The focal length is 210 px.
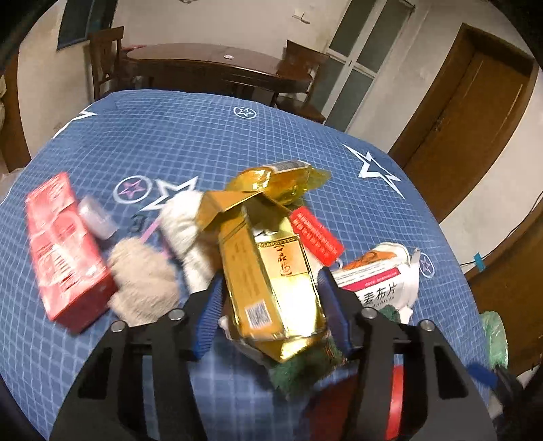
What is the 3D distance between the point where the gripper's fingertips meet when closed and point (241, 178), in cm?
9.0

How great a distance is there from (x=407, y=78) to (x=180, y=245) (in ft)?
8.143

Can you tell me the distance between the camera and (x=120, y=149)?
19.8 centimetres

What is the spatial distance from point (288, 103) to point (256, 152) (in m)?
1.685

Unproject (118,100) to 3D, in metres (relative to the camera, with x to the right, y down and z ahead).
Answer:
(-0.306, -0.248, 0.270)

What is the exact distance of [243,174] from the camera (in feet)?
0.573

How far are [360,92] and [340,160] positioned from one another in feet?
7.248

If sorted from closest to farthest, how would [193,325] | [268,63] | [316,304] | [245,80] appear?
[193,325] < [316,304] < [245,80] < [268,63]

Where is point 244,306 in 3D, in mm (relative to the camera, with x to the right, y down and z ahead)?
(-13, 39, 93)

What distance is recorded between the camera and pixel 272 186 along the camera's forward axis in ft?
0.584

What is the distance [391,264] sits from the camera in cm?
11.4

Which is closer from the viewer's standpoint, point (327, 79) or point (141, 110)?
point (141, 110)

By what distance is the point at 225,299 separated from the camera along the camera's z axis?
0.346 ft

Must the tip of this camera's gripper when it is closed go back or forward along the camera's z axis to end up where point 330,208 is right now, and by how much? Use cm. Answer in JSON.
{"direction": "forward", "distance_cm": 11.3}

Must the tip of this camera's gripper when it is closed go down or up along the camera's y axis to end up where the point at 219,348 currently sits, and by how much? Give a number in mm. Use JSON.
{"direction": "down", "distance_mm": 47}

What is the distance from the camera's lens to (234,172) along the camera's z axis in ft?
0.762

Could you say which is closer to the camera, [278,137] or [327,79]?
[278,137]

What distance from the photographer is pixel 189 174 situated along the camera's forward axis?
20.8 centimetres

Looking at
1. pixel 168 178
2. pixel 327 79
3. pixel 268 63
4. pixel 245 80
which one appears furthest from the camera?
pixel 327 79

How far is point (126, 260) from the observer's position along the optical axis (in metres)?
0.092

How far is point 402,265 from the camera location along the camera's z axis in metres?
0.115

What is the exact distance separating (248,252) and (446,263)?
35.3 cm

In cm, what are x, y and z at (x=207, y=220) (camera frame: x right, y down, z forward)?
(-3.9, -0.3, 12.0)

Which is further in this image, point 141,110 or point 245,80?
point 245,80

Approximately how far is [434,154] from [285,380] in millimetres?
2208

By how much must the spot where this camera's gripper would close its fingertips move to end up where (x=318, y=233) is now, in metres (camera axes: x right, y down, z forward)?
(0.035, -0.028, 0.027)
